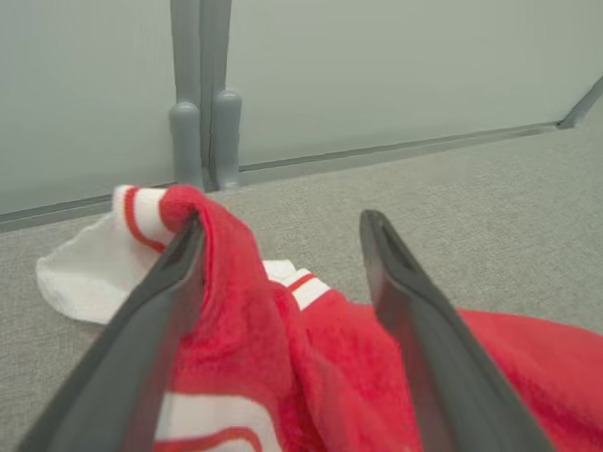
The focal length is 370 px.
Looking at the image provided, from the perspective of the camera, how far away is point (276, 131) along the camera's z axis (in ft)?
1.97

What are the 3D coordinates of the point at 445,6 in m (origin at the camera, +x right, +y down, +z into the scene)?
(0.207, -0.315, 0.523)

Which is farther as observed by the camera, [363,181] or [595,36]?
[595,36]

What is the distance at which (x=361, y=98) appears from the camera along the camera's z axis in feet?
2.02

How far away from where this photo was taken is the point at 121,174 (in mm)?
530

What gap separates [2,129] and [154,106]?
0.18 m

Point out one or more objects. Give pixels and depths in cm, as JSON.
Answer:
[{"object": "grey post", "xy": [204, 92], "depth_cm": 48.8}]

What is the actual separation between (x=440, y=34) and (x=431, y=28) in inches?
1.00

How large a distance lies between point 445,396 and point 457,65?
2.259ft

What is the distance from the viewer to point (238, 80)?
1.629 ft

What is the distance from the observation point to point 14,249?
20.6 centimetres

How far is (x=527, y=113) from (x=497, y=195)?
25.81 inches

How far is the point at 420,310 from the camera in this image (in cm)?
7.4

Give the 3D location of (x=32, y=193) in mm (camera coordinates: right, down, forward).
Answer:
(-380, -45, 495)

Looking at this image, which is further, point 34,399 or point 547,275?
point 547,275

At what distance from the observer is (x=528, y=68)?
2.329ft

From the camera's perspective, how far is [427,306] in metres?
0.07

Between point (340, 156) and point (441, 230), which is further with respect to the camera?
point (340, 156)
